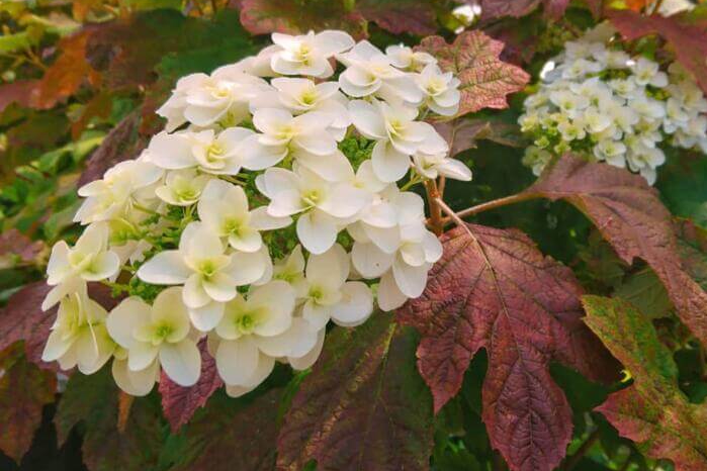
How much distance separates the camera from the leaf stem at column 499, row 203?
~0.560 m

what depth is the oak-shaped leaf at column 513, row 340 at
~0.496 m

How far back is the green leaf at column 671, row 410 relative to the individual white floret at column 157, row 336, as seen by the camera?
~0.083 m

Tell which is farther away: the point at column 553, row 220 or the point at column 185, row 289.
the point at column 553, row 220

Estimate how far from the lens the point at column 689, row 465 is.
~0.489 m

